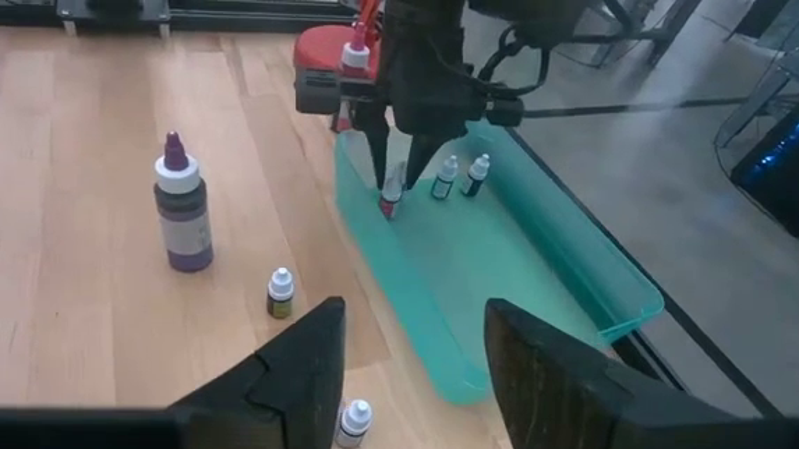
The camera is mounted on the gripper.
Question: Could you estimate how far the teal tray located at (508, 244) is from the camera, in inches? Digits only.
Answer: 17.9

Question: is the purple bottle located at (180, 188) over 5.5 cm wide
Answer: No

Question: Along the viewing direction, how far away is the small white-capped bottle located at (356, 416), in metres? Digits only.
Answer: 0.274

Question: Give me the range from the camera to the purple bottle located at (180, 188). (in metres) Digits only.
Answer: 0.302

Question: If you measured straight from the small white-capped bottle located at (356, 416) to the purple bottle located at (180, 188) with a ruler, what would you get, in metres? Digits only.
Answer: 0.186

